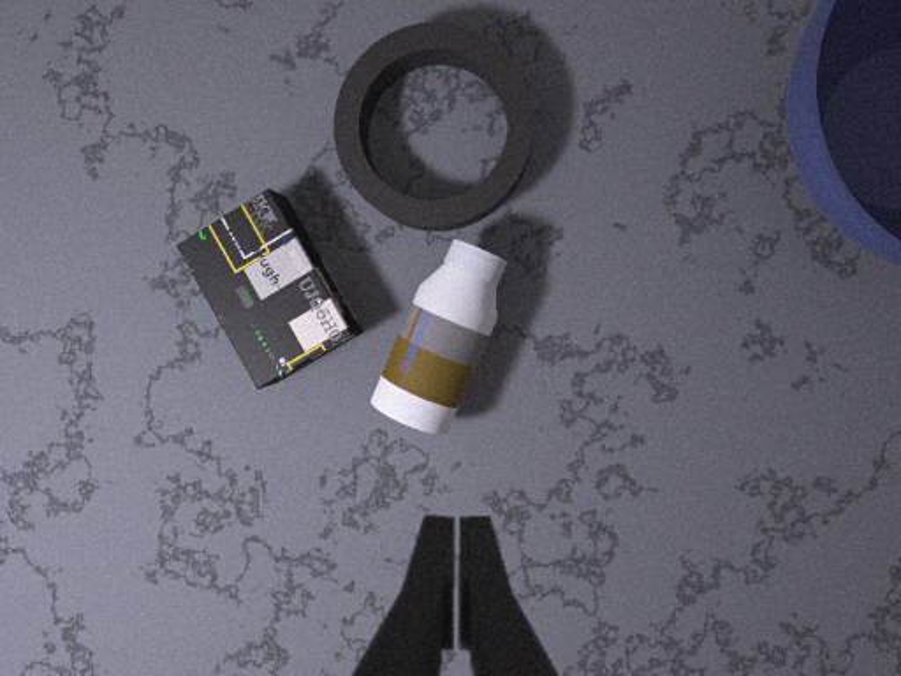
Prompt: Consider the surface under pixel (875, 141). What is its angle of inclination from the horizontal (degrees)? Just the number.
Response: 0

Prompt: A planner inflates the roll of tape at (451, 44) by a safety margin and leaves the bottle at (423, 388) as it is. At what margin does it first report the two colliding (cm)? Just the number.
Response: 0.7

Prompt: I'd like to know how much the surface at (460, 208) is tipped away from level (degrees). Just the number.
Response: 1

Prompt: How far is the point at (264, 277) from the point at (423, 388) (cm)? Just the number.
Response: 10.1

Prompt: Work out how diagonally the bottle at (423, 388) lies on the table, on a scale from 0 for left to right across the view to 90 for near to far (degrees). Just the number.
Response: 67

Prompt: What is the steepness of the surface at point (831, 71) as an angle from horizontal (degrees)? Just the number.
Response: 44

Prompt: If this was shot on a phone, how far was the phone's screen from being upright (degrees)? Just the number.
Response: 84

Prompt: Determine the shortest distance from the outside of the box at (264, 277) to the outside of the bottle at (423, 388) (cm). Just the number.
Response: 2.1

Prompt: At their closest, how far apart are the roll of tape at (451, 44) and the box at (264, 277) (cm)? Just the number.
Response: 3.7

